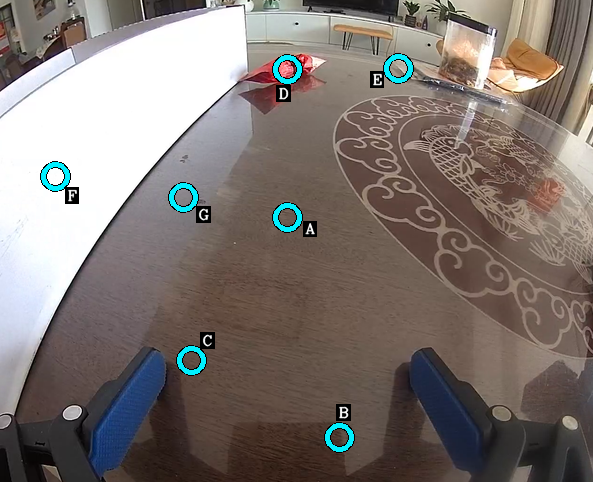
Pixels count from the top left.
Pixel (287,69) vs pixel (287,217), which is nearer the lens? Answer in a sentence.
Checking pixel (287,69) against pixel (287,217), the one with less depth is pixel (287,217).
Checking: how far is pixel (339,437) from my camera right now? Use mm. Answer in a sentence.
The camera's distance to pixel (339,437) comes out to 90 mm.
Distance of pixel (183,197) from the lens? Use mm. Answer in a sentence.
In this image, the depth of pixel (183,197) is roughly 174 mm.
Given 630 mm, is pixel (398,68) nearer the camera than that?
yep
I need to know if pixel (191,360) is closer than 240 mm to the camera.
yep
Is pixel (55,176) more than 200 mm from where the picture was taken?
nope
